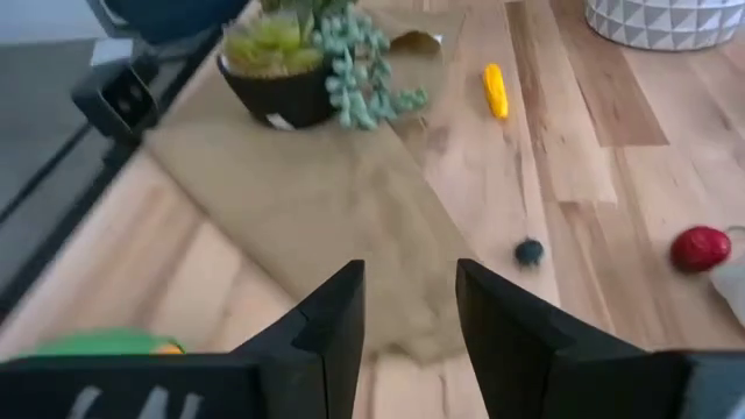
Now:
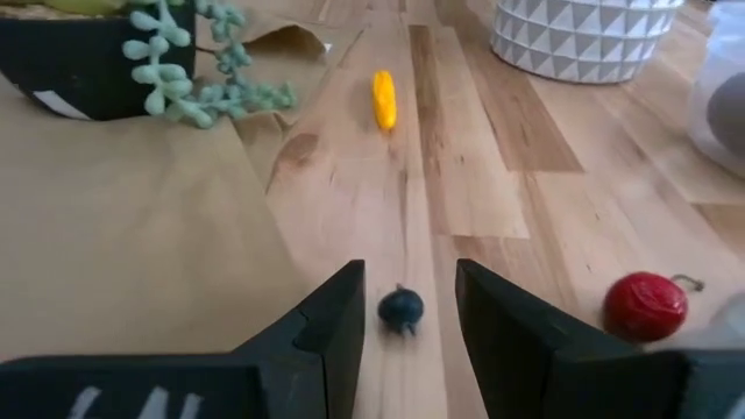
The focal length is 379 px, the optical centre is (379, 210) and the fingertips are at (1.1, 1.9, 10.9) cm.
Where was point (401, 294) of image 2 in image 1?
[527, 243]
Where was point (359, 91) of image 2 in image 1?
[472, 82]
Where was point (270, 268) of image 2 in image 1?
[440, 228]
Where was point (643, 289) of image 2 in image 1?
[699, 239]
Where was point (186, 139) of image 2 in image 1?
[362, 139]
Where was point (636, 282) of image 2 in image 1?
[694, 234]
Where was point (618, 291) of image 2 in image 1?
[681, 241]
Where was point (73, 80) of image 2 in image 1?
[291, 106]
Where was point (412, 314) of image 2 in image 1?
[536, 255]
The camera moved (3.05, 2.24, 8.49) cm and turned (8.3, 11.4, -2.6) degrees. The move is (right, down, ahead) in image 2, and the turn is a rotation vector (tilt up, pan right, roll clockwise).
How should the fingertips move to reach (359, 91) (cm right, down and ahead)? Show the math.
In image 1: (472, 82)
Lens distortion: small
Corrected for the turn = (472, 82) rotated by (-8.3, -11.4, 2.6) degrees = (397, 146)
Parallax in y = 146 - 91 = 55 px
Pixels from centre = 146 - 210 = -64 px
Depth = (focal length * move down - pixels from centre * move ahead) / parallax = (379 * 2.24 - (-64) * 8.49) / 55 = (848.96 - (-543.36)) / 55 = 1392.32 / 55 = 25.3 cm
Right of the camera = (x - centre x) * depth / focal length = (359 - 379) * 25.3 / 379 = -1.3 cm
Down from the camera = (y - centre y) * depth / focal length = (91 - 210) * 25.3 / 379 = -7.9 cm
Offset = (right, down, depth) - fingertips = (-1.3, -7.9, 25.3) - (1.1, 1.9, 10.9) = (-2.4, -9.8, 14.4) cm
Is that point where the fingertips would close? no
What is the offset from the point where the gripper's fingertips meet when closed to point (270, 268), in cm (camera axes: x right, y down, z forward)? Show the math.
In image 1: (440, 228)
Lens distortion: small
Corrected for the turn = (440, 228) rotated by (-8.3, -11.4, 2.6) degrees = (362, 284)
Parallax in x = 362 - 270 = 92 px
Pixels from centre = 362 - 379 = -17 px
Depth = (focal length * move right - pixels from centre * move ahead) / parallax = (379 * 3.05 - (-17) * 8.49) / 92 = (1155.95 - (-144.33)) / 92 = 1300.28 / 92 = 14.1 cm
Right of the camera = (x - centre x) * depth / focal length = (270 - 379) * 14.1 / 379 = -4.1 cm
Down from the camera = (y - centre y) * depth / focal length = (268 - 210) * 14.1 / 379 = 2.2 cm
Offset = (right, down, depth) - fingertips = (-4.1, 2.2, 14.1) - (1.1, 1.9, 10.9) = (-5.2, 0.3, 3.2) cm
Is that point where the fingertips would close? no
